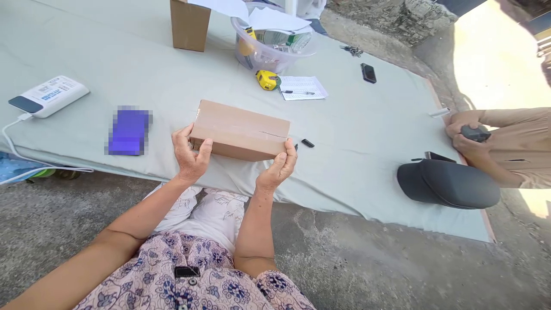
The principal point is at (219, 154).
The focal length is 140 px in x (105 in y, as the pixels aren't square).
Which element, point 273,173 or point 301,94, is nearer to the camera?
point 273,173

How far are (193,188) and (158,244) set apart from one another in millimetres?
165

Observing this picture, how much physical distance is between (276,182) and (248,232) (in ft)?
0.518

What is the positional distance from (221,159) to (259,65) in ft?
1.644

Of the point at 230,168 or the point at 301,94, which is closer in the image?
the point at 230,168

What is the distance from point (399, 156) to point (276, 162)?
2.560 feet

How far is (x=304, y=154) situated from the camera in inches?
19.02

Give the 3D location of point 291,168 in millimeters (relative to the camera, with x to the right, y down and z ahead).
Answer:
(148, 39, 283)

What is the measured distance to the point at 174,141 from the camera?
265 mm

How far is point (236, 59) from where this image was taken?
537 millimetres

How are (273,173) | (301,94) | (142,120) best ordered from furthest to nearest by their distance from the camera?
(301,94), (142,120), (273,173)

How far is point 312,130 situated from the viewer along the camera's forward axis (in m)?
0.519

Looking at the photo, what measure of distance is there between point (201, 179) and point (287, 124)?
0.936ft

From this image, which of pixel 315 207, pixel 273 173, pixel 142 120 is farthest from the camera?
pixel 315 207

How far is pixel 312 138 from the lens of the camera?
506 mm

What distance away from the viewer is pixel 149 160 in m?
0.360

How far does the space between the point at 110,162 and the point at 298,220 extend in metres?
1.127

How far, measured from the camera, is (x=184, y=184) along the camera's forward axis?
0.921ft

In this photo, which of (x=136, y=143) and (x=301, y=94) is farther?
(x=301, y=94)

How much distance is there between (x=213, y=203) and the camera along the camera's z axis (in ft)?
1.365

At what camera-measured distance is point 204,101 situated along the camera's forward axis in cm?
27.8

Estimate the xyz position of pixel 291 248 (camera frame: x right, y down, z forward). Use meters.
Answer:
(0.444, 0.764, 0.842)

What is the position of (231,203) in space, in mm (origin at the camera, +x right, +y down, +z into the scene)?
(34, 185, 390)
